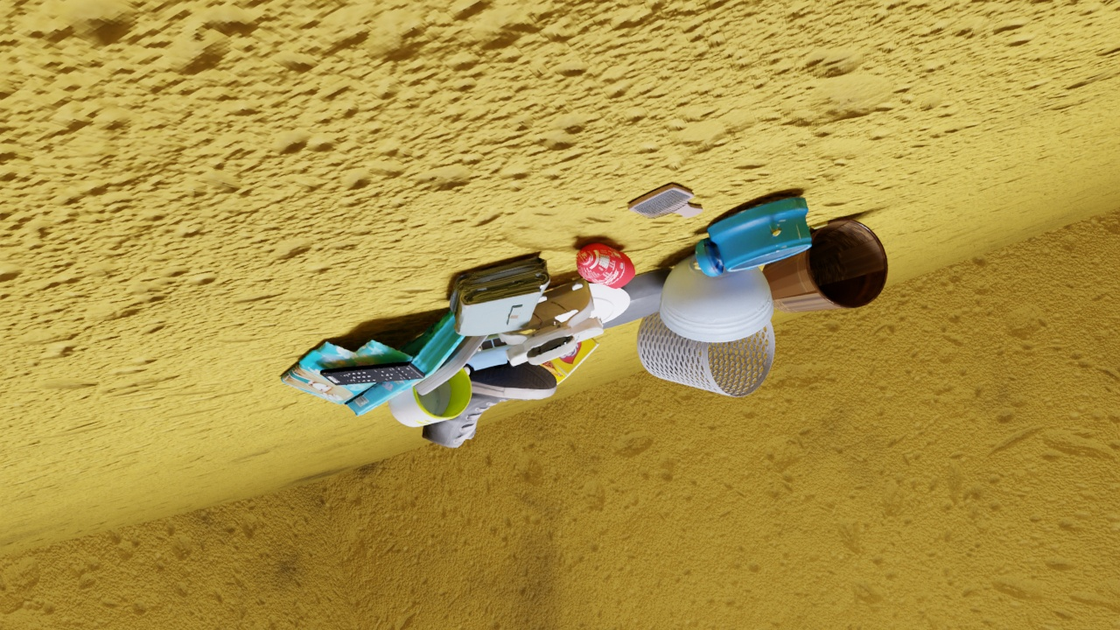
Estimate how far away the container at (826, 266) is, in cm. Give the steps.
Opposite edges: (763, 269), (887, 268)
Physical size ≈ 19.2 cm
Apparent size = √((887 − 763)² + (269 − 268)²) = 124 px
Focal length ≈ 800 px
Depth = focal length × physical size ÷ apparent size = 800 × 19.2 ÷ 124 = 123.9 cm
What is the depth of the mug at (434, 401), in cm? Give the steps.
Opposite edges: (392, 415), (471, 384)
Physical size ≈ 11.5 cm
Apparent size = √((471 − 392)² + (415 − 384)²) = 85 px
Depth = focal length × physical size ÷ apparent size = 800 × 11.5 ÷ 85 = 108.2 cm
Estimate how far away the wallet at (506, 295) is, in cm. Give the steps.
Opposite edges: (450, 306), (550, 281)
Physical size ≈ 11.0 cm
Apparent size = √((550 − 450)² + (306 − 281)²) = 103 px
Depth = focal length × physical size ÷ apparent size = 800 × 11.0 ÷ 103 = 85.4 cm
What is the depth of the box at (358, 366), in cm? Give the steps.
Opposite edges: (299, 389), (452, 313)
Physical size ≈ 20.9 cm
Apparent size = √((452 − 299)² + (389 − 313)²) = 171 px
Depth = focal length × physical size ÷ apparent size = 800 × 20.9 ÷ 171 = 97.8 cm
